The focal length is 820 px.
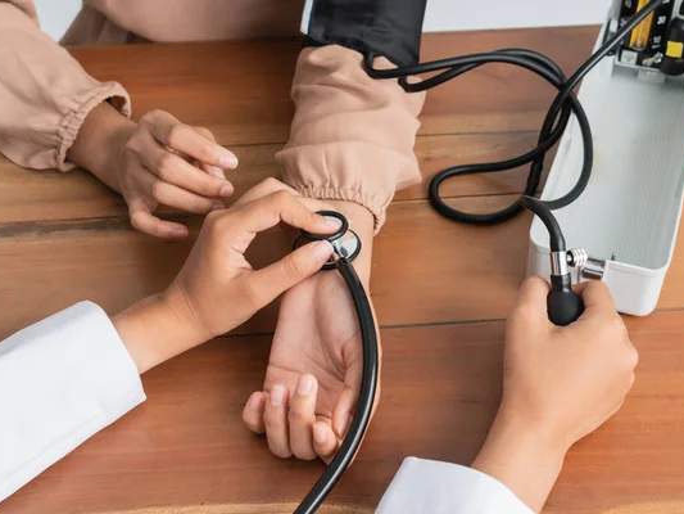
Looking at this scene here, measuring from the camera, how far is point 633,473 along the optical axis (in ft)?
1.83

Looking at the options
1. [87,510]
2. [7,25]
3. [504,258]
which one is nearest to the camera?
[87,510]

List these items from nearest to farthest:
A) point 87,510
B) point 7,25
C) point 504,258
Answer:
point 87,510, point 504,258, point 7,25

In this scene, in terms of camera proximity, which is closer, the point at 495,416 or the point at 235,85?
the point at 495,416

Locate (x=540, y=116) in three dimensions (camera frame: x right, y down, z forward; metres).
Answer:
(0.21, -0.15, 0.85)

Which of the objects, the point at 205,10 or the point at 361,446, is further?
the point at 205,10

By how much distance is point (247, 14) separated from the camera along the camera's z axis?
1.01 m

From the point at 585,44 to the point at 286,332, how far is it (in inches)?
21.9

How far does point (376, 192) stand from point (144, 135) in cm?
23

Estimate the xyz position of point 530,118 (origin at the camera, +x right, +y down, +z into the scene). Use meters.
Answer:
(0.20, -0.14, 0.85)

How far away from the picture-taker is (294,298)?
65cm

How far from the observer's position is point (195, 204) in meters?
0.74

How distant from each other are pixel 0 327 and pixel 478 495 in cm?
42

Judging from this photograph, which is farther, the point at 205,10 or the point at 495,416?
the point at 205,10

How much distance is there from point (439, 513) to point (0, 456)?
0.30m

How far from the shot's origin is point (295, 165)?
2.45 feet

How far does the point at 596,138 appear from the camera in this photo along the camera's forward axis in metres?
0.78

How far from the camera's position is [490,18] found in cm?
207

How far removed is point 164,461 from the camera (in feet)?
1.92

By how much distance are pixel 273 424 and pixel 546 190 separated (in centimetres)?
32

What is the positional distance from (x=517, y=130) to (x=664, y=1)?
179 mm

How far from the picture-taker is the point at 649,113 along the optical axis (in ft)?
2.65

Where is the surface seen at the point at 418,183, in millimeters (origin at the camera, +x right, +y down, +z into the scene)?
(75, -72, 791)
